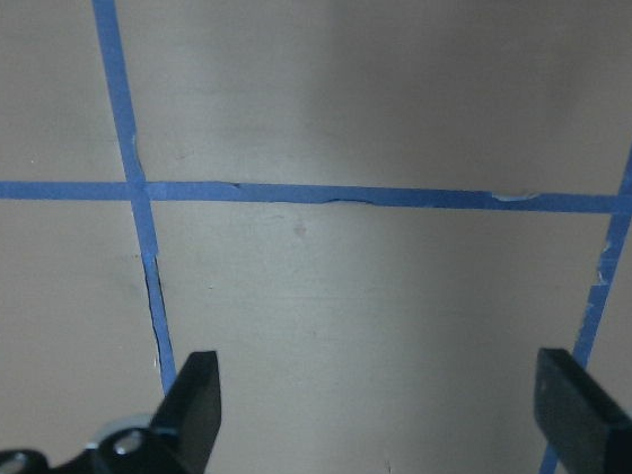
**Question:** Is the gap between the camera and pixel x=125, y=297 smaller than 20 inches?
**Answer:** yes

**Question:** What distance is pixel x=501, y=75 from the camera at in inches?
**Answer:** Somewhere near 8.9 inches.

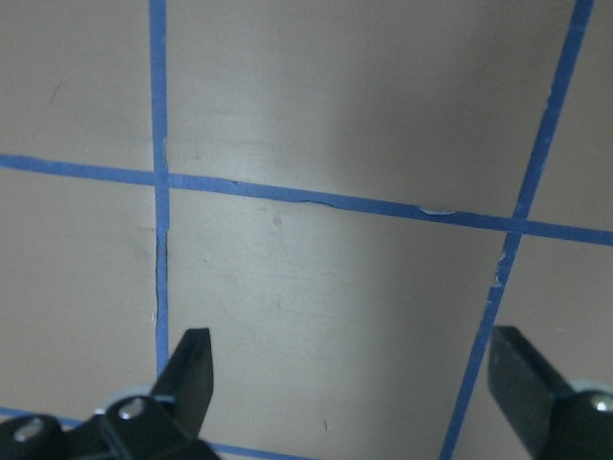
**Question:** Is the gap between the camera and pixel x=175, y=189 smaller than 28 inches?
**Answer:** yes

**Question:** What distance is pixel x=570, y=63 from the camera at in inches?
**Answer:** Somewhere near 10.3 inches.

